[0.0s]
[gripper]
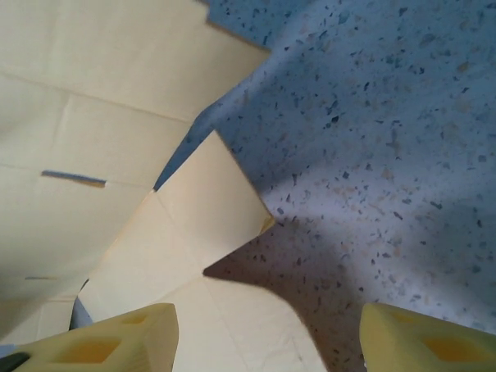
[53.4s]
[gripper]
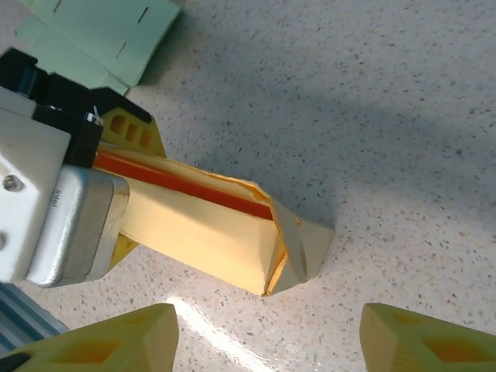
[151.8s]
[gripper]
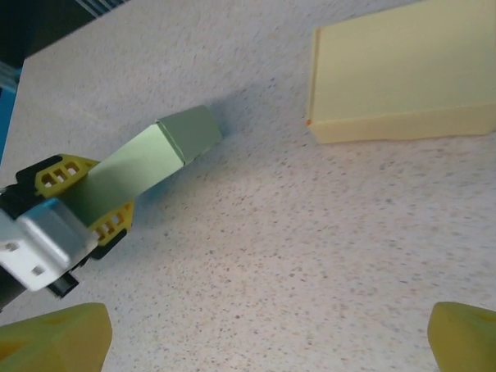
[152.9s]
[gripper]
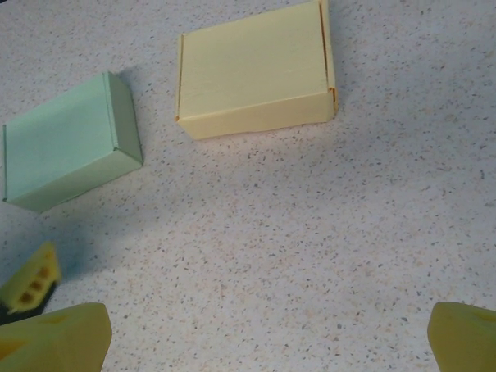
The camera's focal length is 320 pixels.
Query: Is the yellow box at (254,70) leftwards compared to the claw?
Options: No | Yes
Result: Yes
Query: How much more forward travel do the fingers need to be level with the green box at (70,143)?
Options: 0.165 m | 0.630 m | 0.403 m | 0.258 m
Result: 0.258 m
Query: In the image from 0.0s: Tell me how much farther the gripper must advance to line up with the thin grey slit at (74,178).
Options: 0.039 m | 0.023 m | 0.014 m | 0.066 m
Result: 0.039 m
